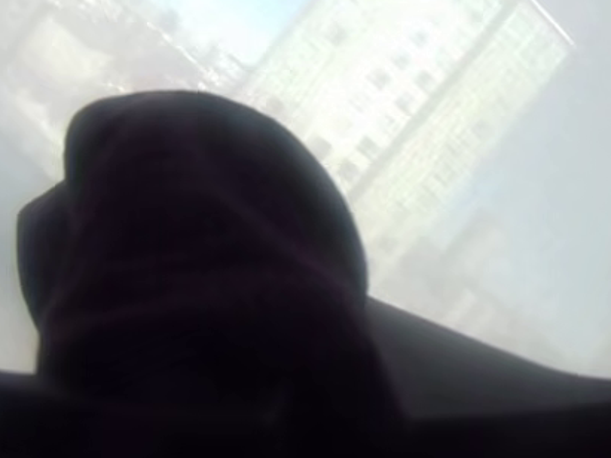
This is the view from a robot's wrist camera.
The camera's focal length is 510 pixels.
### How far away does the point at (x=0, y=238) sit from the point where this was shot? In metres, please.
0.448 m

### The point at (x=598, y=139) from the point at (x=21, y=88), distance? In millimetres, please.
580 mm

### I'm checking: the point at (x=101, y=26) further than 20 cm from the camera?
Yep

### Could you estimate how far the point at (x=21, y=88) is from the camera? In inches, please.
16.5 in

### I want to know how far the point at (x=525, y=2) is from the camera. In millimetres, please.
429 mm

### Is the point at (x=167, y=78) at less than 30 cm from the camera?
Nope

